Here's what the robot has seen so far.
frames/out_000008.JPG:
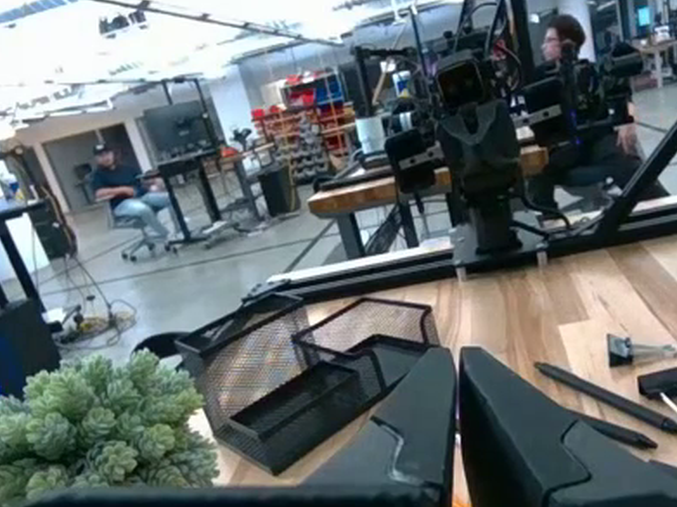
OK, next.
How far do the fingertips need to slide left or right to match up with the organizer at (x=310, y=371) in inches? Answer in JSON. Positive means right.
{"right_in": -4.2}
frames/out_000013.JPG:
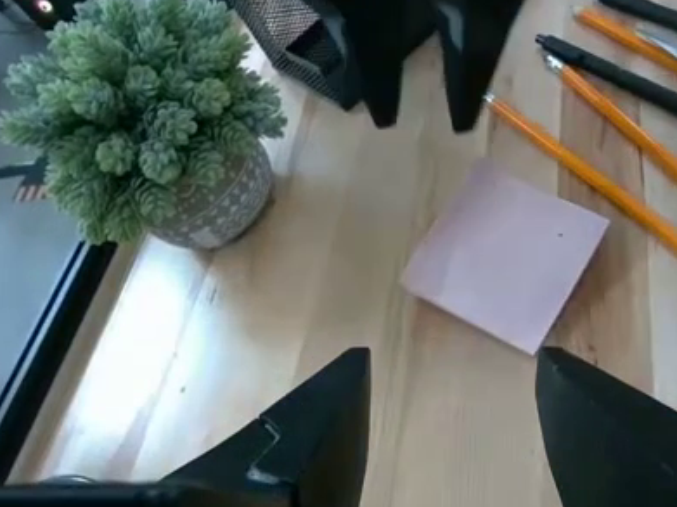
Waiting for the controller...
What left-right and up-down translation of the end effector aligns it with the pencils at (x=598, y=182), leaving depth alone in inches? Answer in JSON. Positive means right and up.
{"right_in": 3.4, "up_in": 0.1}
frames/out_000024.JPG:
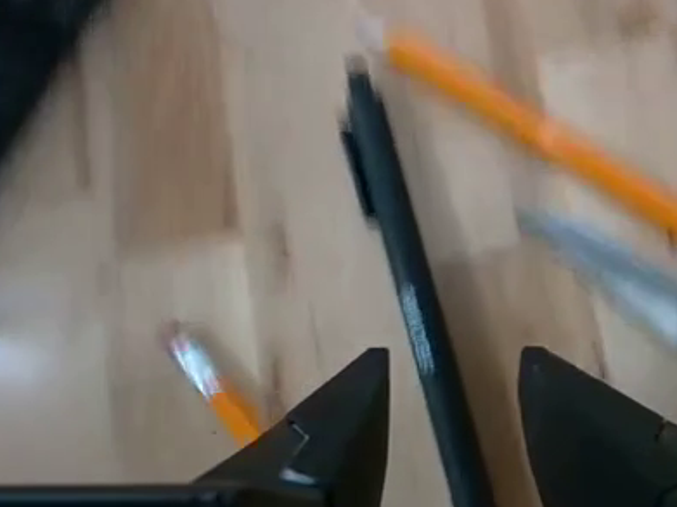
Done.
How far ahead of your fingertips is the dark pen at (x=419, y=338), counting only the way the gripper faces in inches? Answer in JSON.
{"estimate_in": 1.2}
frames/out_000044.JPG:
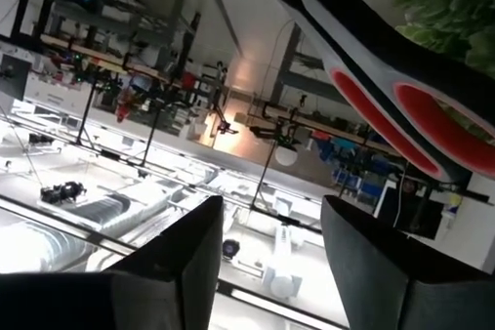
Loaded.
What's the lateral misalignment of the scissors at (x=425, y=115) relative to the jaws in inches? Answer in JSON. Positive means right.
{"right_in": 1.8}
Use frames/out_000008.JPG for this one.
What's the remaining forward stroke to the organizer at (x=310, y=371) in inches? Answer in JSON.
{"estimate_in": 14.4}
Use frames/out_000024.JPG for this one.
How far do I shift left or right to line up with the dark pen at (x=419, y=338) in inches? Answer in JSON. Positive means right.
{"right_in": -0.3}
